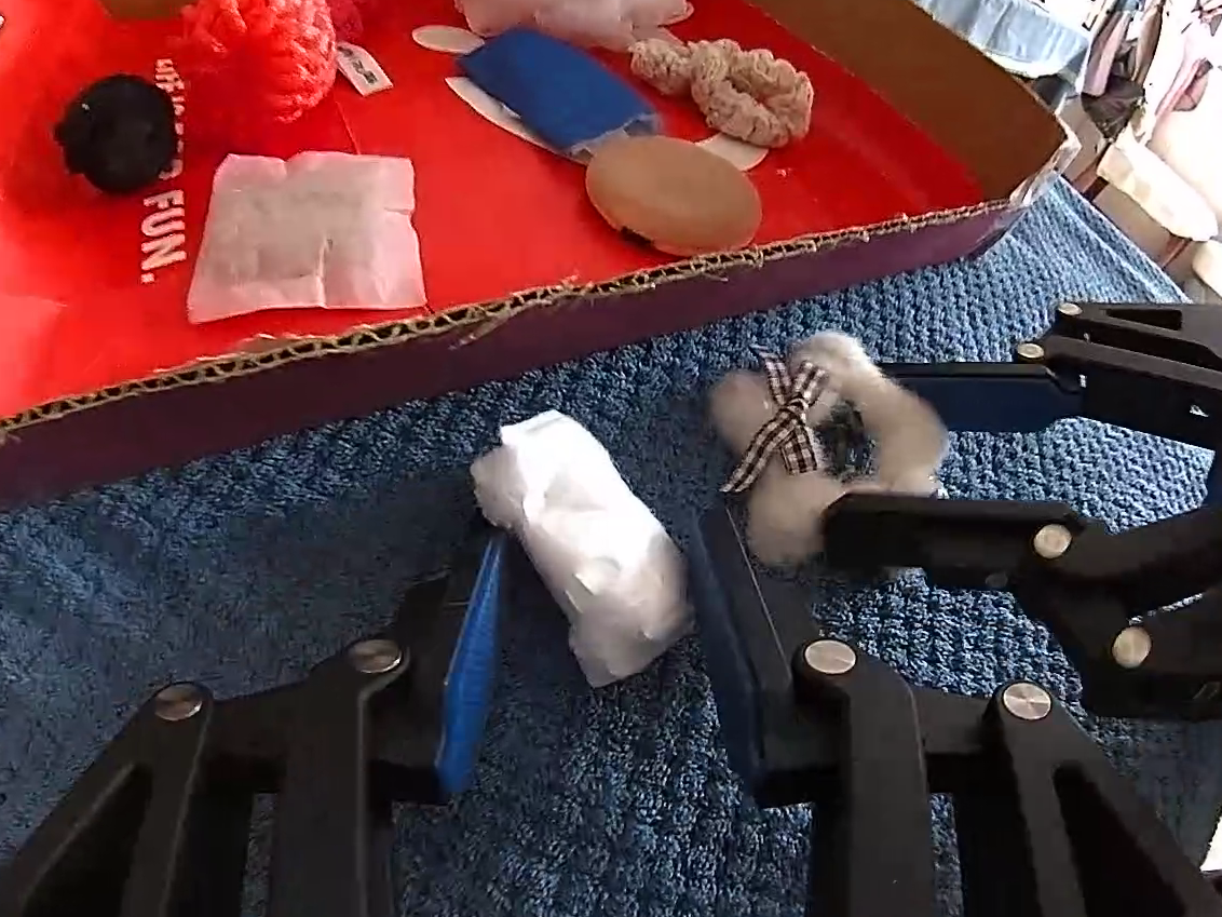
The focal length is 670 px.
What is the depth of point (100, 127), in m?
0.131
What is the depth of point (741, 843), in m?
0.095
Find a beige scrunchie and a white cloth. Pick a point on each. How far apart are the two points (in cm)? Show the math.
Beige scrunchie: at (750, 96), depth ≈ 23.8 cm
White cloth: at (552, 487), depth ≈ 11.4 cm
Gap in the image plane ≈ 14.0 cm
Depth gap = 23.8 − 11.4 = 12.4 cm
Straight-line distance = √(gap in the image plane² + depth gap²) = √(14.0² + 12.4²) = 18.7 cm
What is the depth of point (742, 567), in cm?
9.9
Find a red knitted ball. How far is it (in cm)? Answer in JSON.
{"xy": [258, 24], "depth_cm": 14.2}
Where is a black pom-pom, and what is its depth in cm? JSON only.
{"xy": [114, 131], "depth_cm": 13.4}
